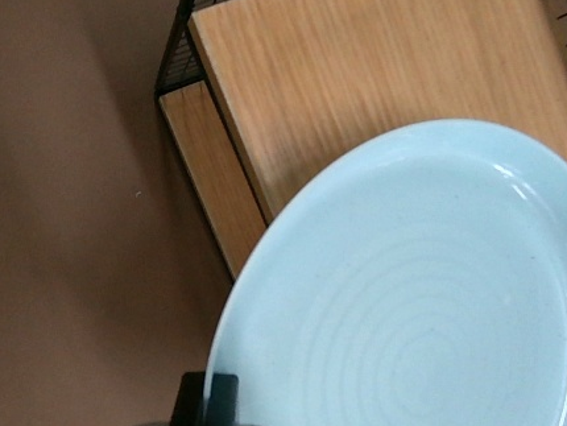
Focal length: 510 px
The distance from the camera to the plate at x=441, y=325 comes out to 18.0 centimetres.
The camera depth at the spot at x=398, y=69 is 19.8 centimetres.
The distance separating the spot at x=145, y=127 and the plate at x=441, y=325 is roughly 22.8 centimetres.
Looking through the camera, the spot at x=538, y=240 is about 18.7 centimetres away.
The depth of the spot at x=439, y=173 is 17.1 centimetres.
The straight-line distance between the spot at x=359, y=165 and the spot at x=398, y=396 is 8.2 centimetres.
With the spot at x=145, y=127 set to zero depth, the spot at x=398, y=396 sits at -15.1 centimetres.
